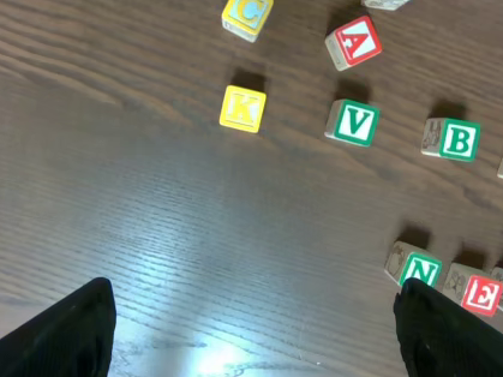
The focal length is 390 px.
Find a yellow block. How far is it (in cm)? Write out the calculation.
Location: (243, 101)
Edges: (238, 128), (247, 89)
Apparent size = √((247 − 238)² + (128 − 89)²) = 40 px
Real size ≈ 2.9 cm
Depth = focal length × real size / apparent size = 390 × 2.9 / 40 = 28.3 cm
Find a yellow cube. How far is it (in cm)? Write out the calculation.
Location: (247, 7)
Edges: (228, 3), (265, 21)
Apparent size = √((265 − 228)² + (21 − 3)²) = 41 px
Real size ≈ 2.9 cm
Depth = focal length × real size / apparent size = 390 × 2.9 / 41 = 27.6 cm
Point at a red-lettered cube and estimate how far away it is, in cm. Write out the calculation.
Location: (352, 43)
Edges: (344, 25), (362, 61)
Apparent size = √((362 − 344)² + (61 − 25)²) = 40 px
Real size ≈ 3.0 cm
Depth = focal length × real size / apparent size = 390 × 3.0 / 40 = 29.2 cm
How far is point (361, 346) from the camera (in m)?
0.349
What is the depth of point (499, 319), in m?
0.354
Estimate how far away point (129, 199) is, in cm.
32.4
